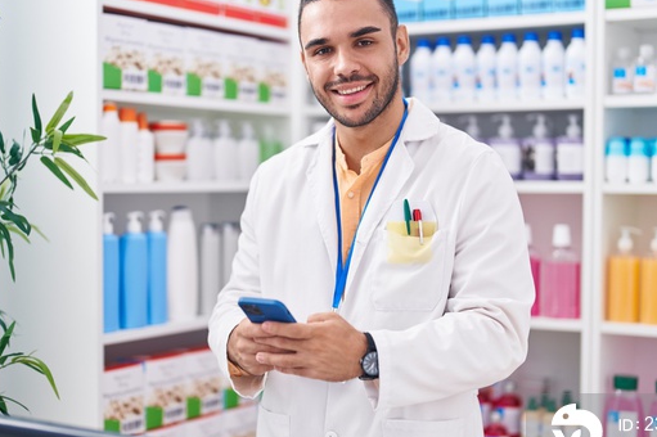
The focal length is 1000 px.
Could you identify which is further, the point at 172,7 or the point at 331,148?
the point at 172,7

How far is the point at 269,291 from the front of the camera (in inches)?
88.0

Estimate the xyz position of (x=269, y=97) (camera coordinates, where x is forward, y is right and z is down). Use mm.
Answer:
(3760, -221, -453)

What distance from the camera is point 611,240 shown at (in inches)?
133

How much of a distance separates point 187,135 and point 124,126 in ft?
1.03

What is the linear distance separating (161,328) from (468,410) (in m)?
1.45

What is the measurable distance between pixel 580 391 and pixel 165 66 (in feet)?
5.98

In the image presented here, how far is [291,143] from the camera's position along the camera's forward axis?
3.84 m

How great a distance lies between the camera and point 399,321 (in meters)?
2.04

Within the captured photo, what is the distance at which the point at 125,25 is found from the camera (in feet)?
10.3

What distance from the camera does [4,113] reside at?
3114 mm

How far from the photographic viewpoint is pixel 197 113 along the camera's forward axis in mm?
3861

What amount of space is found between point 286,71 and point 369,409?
204 cm

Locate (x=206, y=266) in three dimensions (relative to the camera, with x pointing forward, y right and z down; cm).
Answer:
(351, -43, 17)

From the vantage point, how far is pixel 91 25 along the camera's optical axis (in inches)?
117

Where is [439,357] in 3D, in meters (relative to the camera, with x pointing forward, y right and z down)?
(1.89, 0.21, 0.26)

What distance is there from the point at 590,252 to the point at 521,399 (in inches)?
27.7

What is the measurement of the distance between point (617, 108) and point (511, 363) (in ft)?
5.51

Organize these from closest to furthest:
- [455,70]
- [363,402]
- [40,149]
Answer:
1. [363,402]
2. [40,149]
3. [455,70]

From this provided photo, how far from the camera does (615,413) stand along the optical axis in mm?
3298

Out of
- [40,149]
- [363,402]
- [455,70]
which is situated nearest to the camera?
[363,402]

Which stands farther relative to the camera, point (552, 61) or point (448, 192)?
point (552, 61)

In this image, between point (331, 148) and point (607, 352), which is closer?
point (331, 148)
